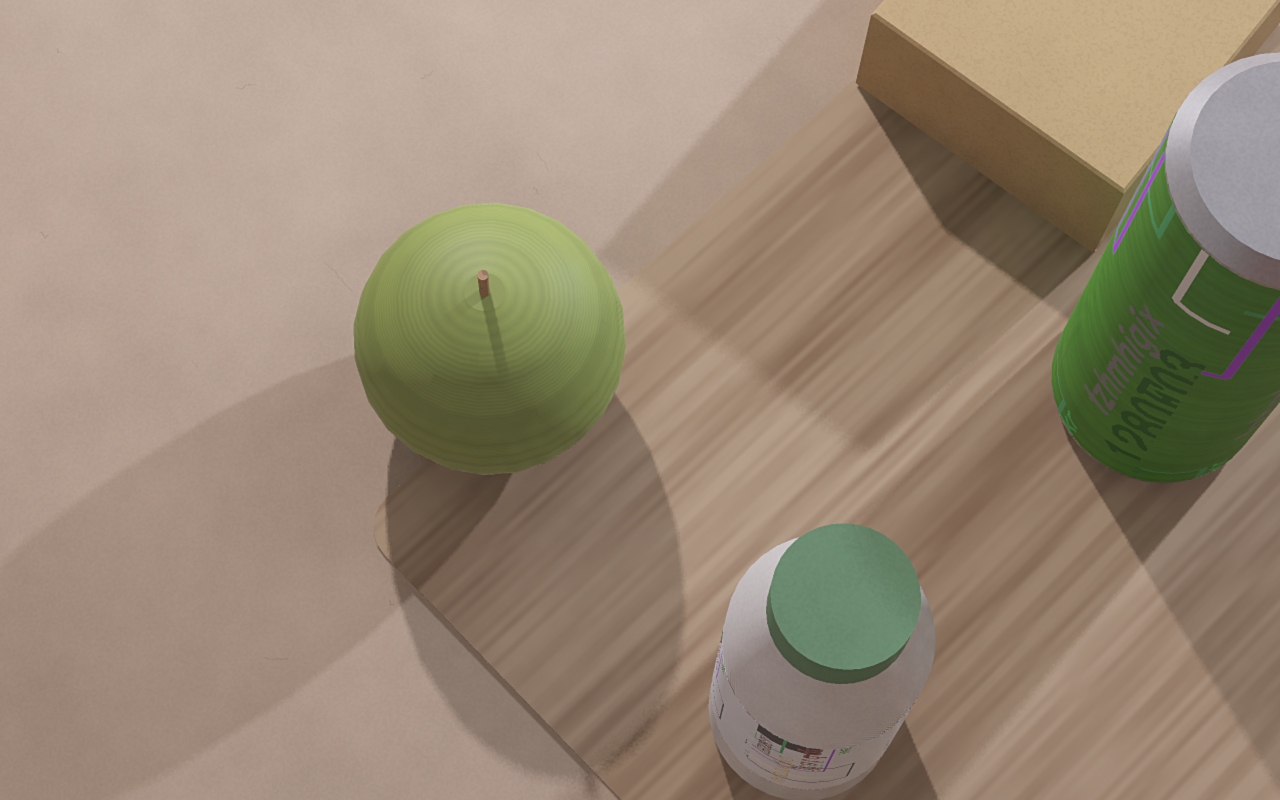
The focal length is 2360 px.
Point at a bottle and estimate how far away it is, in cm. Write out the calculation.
Position in the image: (820, 661)
Endpoints: (721, 636), (922, 687)
Apparent size = √((922 - 721)² + (687 - 636)²) = 207 px
Actual size ≈ 4.3 cm
Depth = focal length × actual size / apparent size = 2360 × 4.3 / 207 = 49.0 cm
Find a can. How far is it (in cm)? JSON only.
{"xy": [1186, 294], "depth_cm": 48.9}
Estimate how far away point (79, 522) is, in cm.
58.1
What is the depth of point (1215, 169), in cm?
47.1
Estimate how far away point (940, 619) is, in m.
0.577
